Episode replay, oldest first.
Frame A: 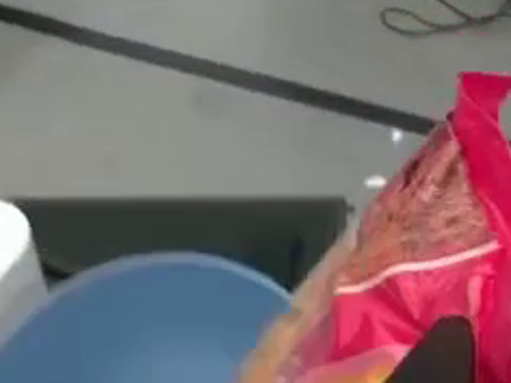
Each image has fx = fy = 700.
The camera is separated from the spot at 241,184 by 1.67 m.
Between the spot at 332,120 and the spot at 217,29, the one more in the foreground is the spot at 332,120.
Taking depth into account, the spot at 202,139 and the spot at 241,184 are 0.19 m apart.
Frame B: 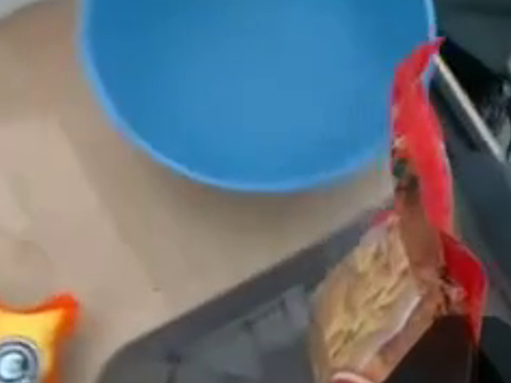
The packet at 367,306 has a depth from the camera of 0.14 m.
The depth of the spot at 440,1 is 0.77 m.
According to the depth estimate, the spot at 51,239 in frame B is 0.36 m from the camera.
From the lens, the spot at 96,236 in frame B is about 0.36 m away.
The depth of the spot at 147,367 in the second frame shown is 0.28 m.
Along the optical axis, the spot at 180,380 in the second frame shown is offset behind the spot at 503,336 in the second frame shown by 0.20 m.
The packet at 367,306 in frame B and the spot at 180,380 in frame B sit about 0.17 m from each other.
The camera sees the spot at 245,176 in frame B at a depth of 0.32 m.
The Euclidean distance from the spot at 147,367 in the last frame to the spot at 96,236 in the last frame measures 0.10 m.
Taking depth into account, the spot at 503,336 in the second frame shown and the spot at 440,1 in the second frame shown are 0.74 m apart.
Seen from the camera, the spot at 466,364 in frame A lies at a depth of 0.08 m.
